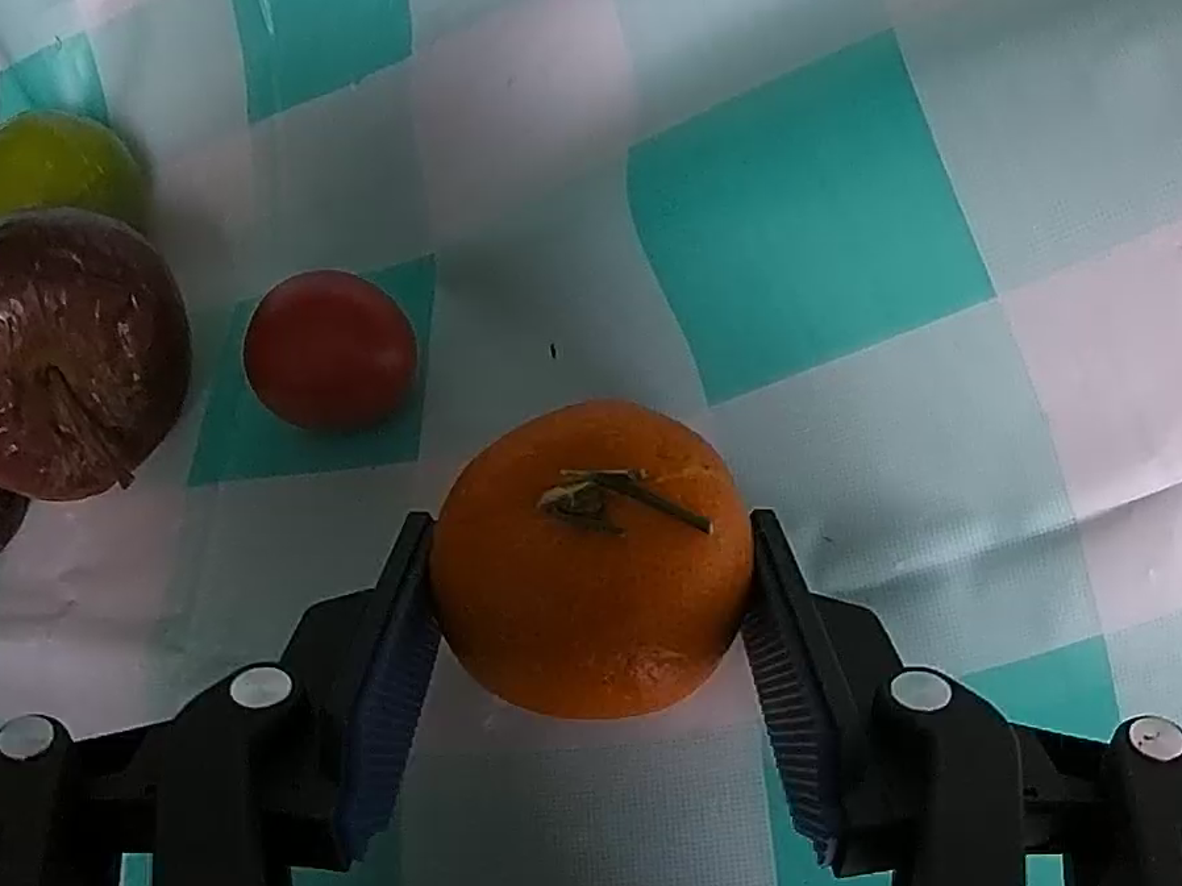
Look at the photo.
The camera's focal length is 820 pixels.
Within the frame, could more equal-width items be lined up side by side to the left of the red tomato @ (x=325, y=345) than to its right? -> no
If someone said the orange @ (x=574, y=618) is to the right of the red tomato @ (x=325, y=345) in this photo, would they be wrong? -> no
To widen the gap between the green round fruit @ (x=33, y=161) and the orange @ (x=574, y=618) by nudging only the orange @ (x=574, y=618), which side of the orange @ (x=574, y=618) do you touch, left or right, in the camera's view? -> left
Using the usual image convention with the origin at the top-left corner, which has a smaller row index: the red tomato @ (x=325, y=345) or the green round fruit @ (x=33, y=161)? -> the green round fruit
Would `dist(the green round fruit @ (x=33, y=161)) < dist(the orange @ (x=574, y=618))` evaluate to true, with dist measured from the camera? -> no
